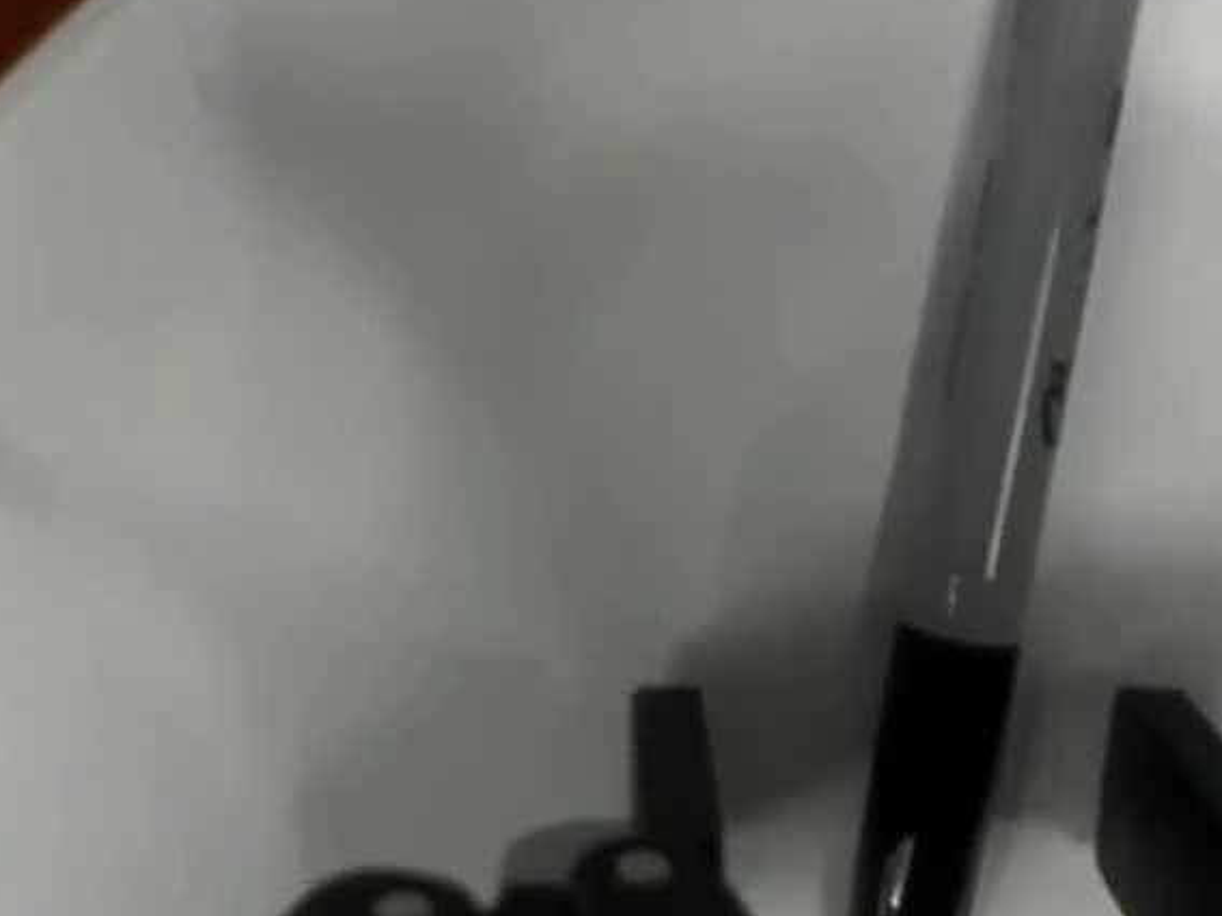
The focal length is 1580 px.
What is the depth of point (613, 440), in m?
0.16
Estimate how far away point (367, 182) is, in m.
0.15
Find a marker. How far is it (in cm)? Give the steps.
Pixel: (1009, 276)
Edges: (904, 419), (1055, 447)
Size in the image = √((1055 − 904)² + (447 − 419)²) = 154 px
True size ≈ 1.5 cm
Distance = focal length × true size ÷ size in the image = 1580 × 1.5 ÷ 154 = 15.4 cm
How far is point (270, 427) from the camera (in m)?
0.16
